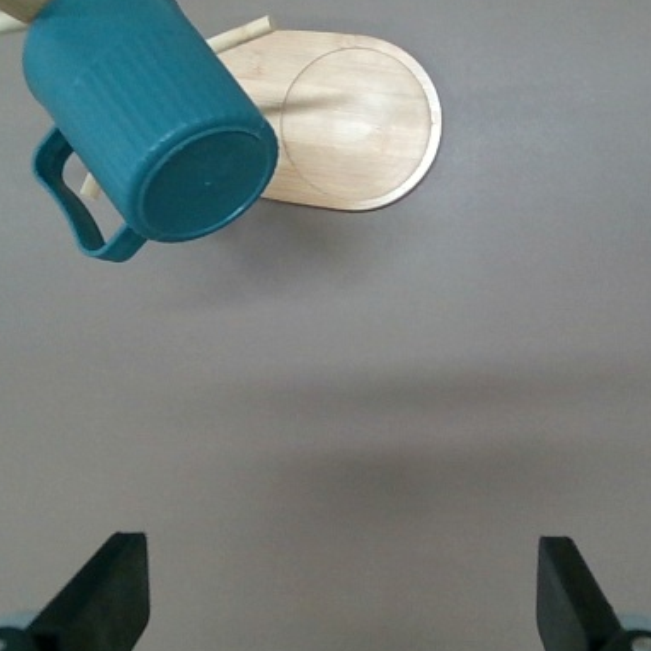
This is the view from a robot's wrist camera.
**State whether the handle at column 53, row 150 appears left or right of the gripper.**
Left, I think.

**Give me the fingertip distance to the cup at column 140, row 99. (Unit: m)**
approx 0.196 metres

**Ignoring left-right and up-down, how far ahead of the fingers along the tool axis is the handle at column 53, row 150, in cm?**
17.1 centimetres more.

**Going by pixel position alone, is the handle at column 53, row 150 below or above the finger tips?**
In the image, the handle at column 53, row 150 is above the finger tips.

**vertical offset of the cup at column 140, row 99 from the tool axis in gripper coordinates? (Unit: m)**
Go 0.133 metres up.

